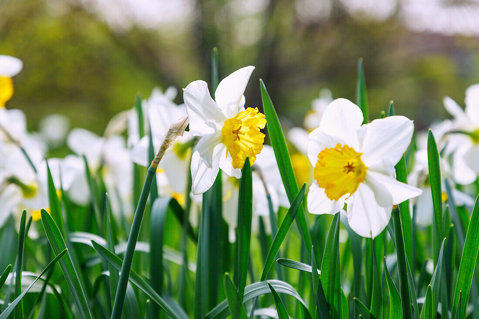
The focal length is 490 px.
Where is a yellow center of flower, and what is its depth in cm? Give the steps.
Pixel: (244, 136)
Edges: (236, 168), (251, 107)
Apparent span = √((251 − 236)² + (168 − 107)²) = 63 px
Actual span ≈ 4.2 cm
Depth = focal length × actual span ÷ apparent span = 490 × 4.2 ÷ 63 = 32.7 cm
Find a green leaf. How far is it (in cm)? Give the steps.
Pixel: (284, 162)
Edges: (259, 80), (310, 251)
Apparent span = √((310 − 259)² + (251 − 80)²) = 178 px
Actual span ≈ 13.0 cm
Depth = focal length × actual span ÷ apparent span = 490 × 13.0 ÷ 178 = 35.8 cm
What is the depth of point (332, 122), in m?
0.309
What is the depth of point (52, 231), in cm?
33.4
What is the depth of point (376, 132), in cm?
29.7
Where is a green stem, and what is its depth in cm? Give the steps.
Pixel: (133, 244)
Edges: (114, 318), (153, 162)
Apparent span = √((153 − 114)² + (318 − 162)²) = 161 px
Actual span ≈ 9.9 cm
Depth = focal length × actual span ÷ apparent span = 490 × 9.9 ÷ 161 = 30.1 cm
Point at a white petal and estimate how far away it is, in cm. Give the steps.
Pixel: (389, 189)
Edges: (364, 180), (416, 196)
Apparent span = √((416 − 364)² + (196 − 180)²) = 54 px
Actual span ≈ 3.2 cm
Depth = focal length × actual span ÷ apparent span = 490 × 3.2 ÷ 54 = 29.0 cm
